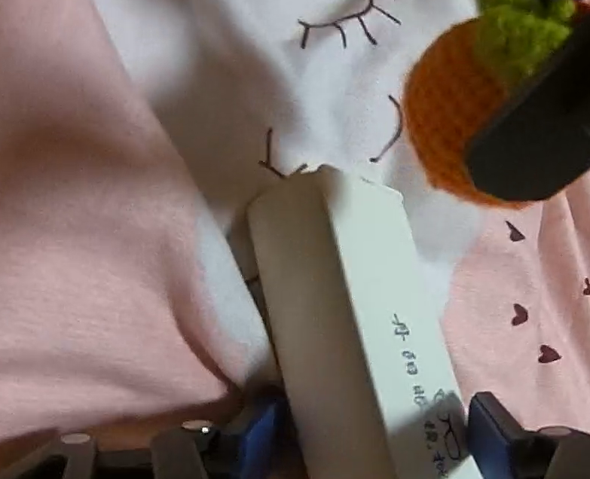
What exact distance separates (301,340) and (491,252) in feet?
0.345

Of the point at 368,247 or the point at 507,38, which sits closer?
the point at 507,38

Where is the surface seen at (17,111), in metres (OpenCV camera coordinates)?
(-0.059, -0.027, 0.107)

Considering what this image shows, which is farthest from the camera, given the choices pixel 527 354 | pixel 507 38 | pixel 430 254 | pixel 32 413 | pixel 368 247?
pixel 527 354

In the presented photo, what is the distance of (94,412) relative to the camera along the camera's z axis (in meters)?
0.120

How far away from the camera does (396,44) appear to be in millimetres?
181

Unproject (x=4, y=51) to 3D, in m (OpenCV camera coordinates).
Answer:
(-0.063, -0.040, 0.105)

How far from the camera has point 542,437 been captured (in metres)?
0.095

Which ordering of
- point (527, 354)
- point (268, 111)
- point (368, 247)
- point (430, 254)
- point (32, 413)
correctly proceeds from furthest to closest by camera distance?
point (527, 354)
point (430, 254)
point (268, 111)
point (368, 247)
point (32, 413)

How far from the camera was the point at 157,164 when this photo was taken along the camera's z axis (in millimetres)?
130

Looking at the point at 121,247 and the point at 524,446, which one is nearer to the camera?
the point at 524,446

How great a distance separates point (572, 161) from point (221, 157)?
0.094m

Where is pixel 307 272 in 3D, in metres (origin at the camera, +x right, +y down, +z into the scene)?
(0.003, 0.008, 0.133)

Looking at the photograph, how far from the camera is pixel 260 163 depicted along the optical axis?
156 millimetres

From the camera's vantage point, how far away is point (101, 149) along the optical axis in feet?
0.397

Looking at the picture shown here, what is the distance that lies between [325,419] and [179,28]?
0.106 metres

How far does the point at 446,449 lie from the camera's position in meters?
0.126

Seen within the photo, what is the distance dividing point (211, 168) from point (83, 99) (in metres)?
0.040

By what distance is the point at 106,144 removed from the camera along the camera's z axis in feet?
0.401

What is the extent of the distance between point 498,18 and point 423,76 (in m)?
0.019

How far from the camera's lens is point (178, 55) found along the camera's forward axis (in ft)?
0.466

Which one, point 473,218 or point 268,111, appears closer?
point 268,111

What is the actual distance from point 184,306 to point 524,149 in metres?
0.086
